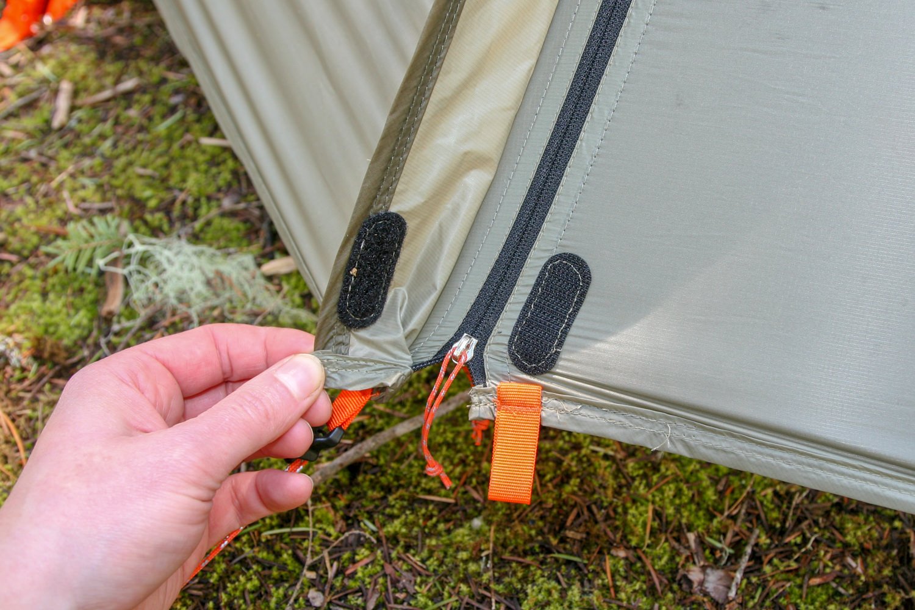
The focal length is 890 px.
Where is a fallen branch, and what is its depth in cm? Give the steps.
Position in the image: (382, 438)
Edges: (311, 476), (468, 392)
Size in the image = sqrt((468 - 311)^2 + (476 - 392)^2) = 178 px
Real size: about 9.3 cm
Depth = focal length * real size / size in the image = 890 * 9.3 / 178 = 46.5 cm
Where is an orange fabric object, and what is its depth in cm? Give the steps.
Position in the image: (515, 441)
Edges: (510, 501), (521, 383)
Size in the image = sqrt((521 - 510)^2 + (501 - 383)^2) = 119 px
Real size: about 5.0 cm
Depth = focal length * real size / size in the image = 890 * 5.0 / 119 = 37.4 cm
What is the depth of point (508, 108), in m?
0.39
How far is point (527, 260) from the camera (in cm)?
38.6
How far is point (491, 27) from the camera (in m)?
0.39
